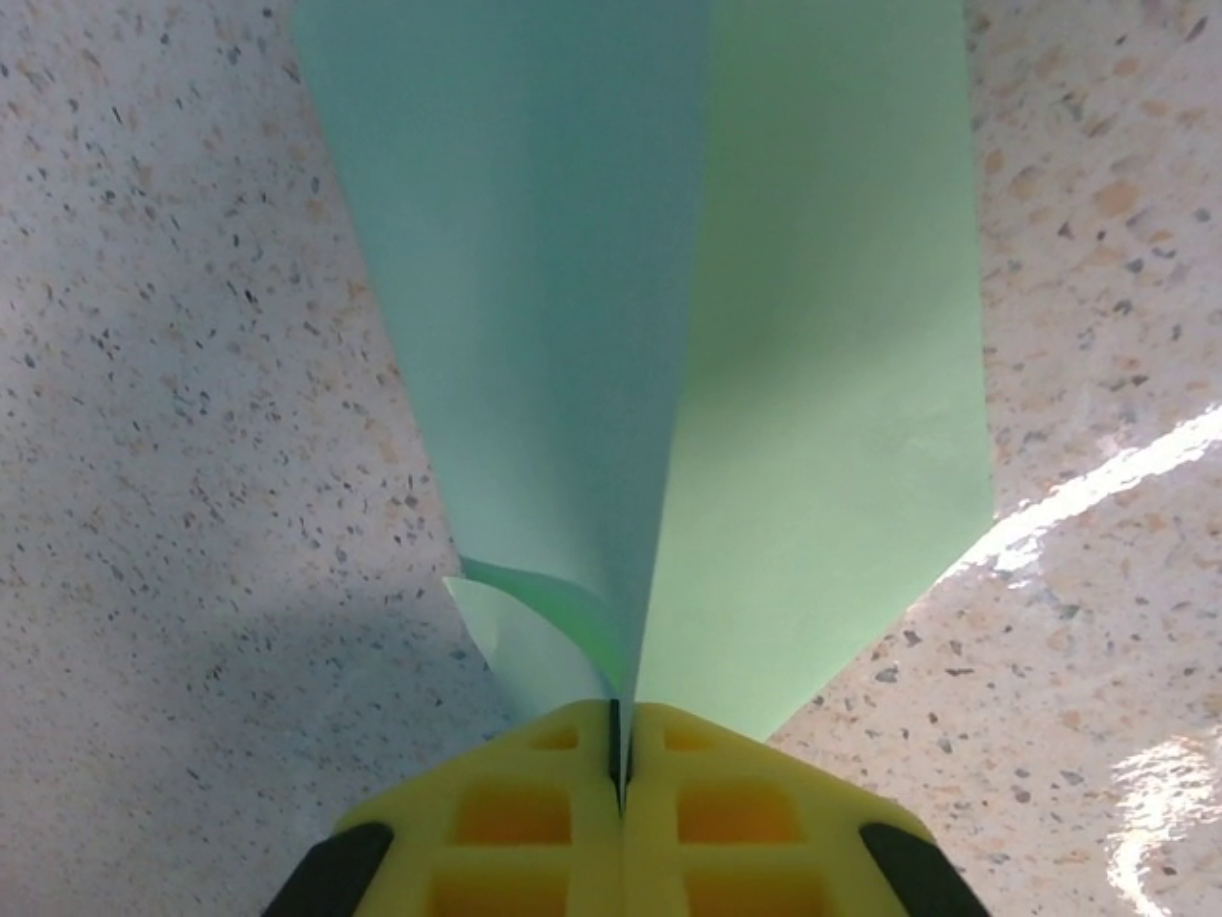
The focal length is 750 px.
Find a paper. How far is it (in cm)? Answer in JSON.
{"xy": [669, 234], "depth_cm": 10.9}
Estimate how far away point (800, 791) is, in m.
0.068
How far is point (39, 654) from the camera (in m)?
0.249
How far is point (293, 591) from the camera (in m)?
0.183
